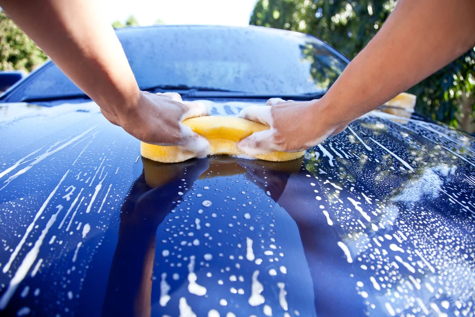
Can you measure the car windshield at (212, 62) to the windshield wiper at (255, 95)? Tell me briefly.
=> They're about 266 mm apart.
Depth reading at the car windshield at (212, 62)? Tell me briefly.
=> That's 1367 mm.
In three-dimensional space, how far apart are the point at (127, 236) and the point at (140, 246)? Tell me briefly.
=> That's roughly 33 mm.
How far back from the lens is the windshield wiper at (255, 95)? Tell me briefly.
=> Somewhere near 1218 mm.
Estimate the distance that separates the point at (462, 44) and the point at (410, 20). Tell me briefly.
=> I'd say 101 mm.
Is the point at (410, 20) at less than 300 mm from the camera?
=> No.
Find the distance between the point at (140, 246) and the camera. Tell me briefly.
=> It's roughly 564 mm from the lens.
